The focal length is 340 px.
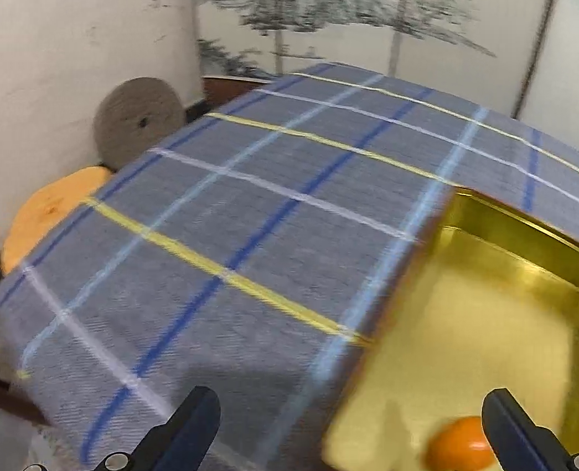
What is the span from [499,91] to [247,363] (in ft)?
3.098

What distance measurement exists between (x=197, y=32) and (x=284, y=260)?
165.2 centimetres

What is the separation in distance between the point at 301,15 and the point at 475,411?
53.96 inches

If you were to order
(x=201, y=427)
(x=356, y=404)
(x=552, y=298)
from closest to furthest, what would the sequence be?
(x=201, y=427) < (x=356, y=404) < (x=552, y=298)

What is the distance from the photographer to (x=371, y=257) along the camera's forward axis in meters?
0.266

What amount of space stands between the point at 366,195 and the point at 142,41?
5.012 feet

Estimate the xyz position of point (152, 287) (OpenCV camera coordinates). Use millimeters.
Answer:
(-112, 38, 259)

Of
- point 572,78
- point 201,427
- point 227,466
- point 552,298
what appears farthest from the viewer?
point 572,78

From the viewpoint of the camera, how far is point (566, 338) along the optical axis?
195 mm

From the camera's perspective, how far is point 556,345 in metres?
0.191

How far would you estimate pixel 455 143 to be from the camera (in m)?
0.407

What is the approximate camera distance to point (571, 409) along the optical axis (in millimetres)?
154

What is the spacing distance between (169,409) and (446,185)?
0.329 m

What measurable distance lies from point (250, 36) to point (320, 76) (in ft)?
3.130

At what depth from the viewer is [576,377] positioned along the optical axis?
170 millimetres

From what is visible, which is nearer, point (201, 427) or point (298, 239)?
point (201, 427)

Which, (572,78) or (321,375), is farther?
(572,78)

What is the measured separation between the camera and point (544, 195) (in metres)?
0.328

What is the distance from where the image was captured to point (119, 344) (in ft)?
0.731

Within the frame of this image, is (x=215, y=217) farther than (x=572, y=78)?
No

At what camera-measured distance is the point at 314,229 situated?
0.292m

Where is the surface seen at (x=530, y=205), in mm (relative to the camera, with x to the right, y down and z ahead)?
(265, -45, 313)

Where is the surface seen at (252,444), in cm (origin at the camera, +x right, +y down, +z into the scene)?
(-2.6, 11.8, 16.9)
